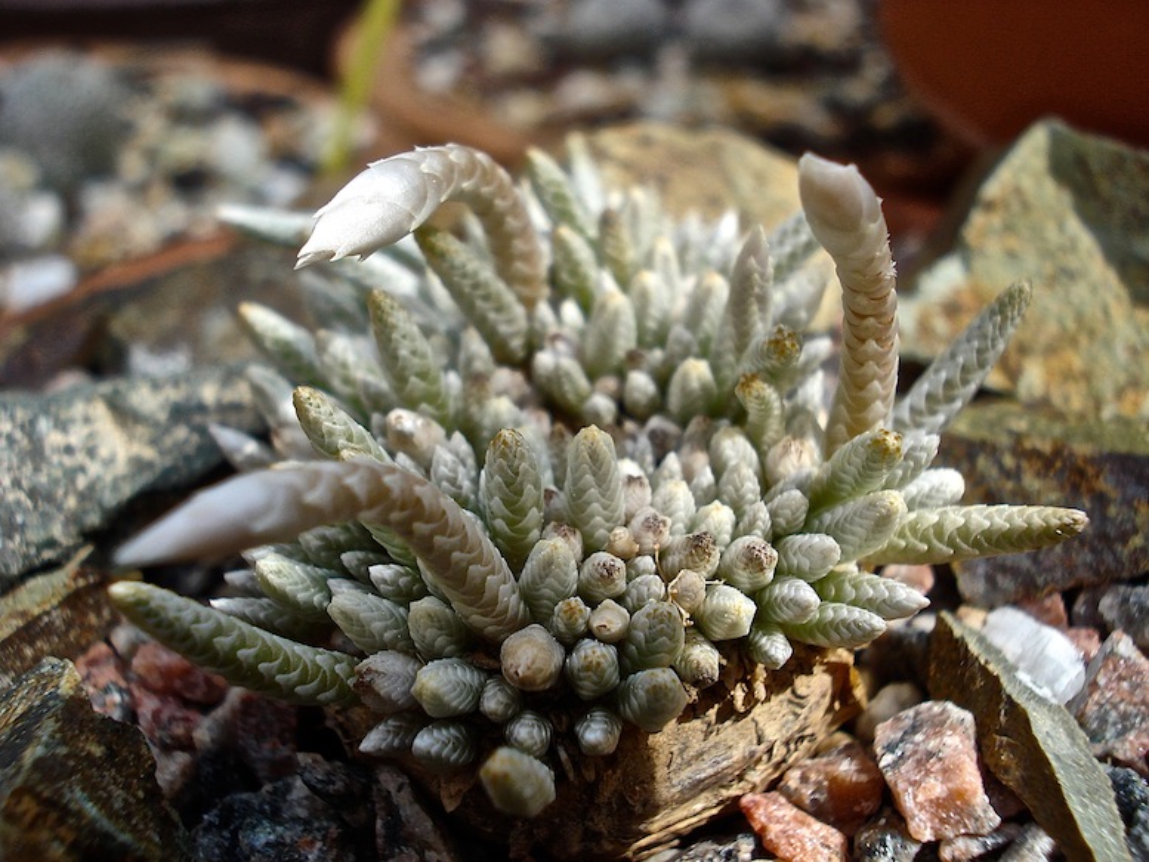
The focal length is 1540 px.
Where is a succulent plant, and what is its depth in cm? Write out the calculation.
Location: (570, 465)
Edges: (119, 561), (998, 354)
Size in the image = √((998 − 119)² + (561 − 354)²) = 903 px
True size ≈ 6.2 cm
Distance from the camera = focal length × true size / size in the image = 1540 × 6.2 / 903 = 10.6 cm
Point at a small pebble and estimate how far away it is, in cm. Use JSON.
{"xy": [935, 772], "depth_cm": 10.6}
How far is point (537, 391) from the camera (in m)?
0.12
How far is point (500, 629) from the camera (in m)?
0.10
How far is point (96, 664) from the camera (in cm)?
12.2
